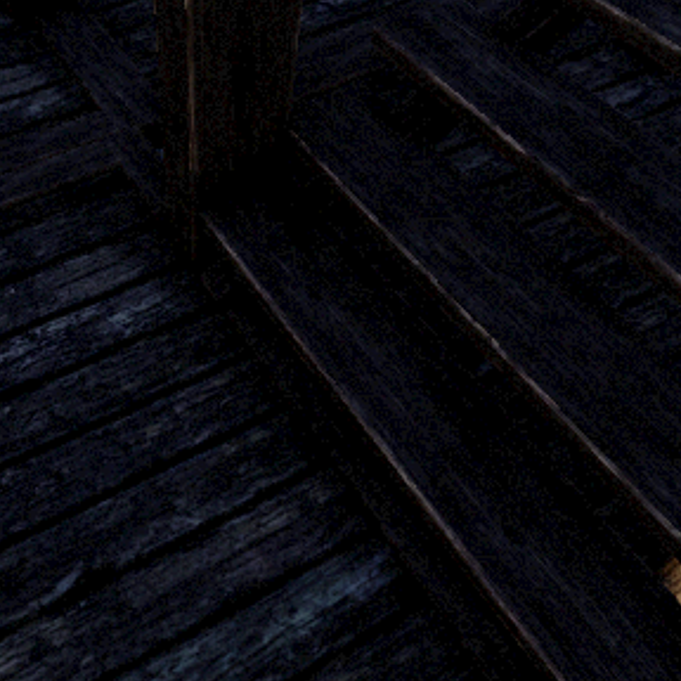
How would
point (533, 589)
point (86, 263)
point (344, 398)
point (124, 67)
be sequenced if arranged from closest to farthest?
point (533, 589), point (344, 398), point (86, 263), point (124, 67)

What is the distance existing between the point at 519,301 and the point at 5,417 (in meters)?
1.51

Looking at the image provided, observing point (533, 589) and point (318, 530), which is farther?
point (318, 530)

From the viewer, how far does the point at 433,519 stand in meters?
1.88

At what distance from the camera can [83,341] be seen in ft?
7.86

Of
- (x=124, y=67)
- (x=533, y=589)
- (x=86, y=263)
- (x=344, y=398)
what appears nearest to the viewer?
(x=533, y=589)

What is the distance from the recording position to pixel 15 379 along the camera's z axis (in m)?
2.27

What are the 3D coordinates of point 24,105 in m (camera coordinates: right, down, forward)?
(-1.36, -1.01, 3.04)

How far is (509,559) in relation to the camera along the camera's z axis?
1844 millimetres

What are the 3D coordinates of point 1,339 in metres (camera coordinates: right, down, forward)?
(-1.14, 0.00, 2.36)

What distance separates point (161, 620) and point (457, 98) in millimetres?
1645

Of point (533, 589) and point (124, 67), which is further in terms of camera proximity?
point (124, 67)

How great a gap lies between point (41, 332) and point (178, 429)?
597 mm

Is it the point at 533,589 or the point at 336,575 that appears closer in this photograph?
the point at 533,589

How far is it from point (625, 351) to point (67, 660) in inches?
62.5

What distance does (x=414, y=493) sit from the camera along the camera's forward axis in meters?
1.91

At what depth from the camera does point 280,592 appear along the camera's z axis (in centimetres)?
204

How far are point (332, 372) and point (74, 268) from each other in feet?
3.61

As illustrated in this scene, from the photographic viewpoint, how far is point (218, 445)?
2256mm

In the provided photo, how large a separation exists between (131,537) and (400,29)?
1719mm

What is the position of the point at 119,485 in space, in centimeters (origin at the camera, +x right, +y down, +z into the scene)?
(-66, 43, 214)

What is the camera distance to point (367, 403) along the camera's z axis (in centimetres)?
203

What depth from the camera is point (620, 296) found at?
2830 mm
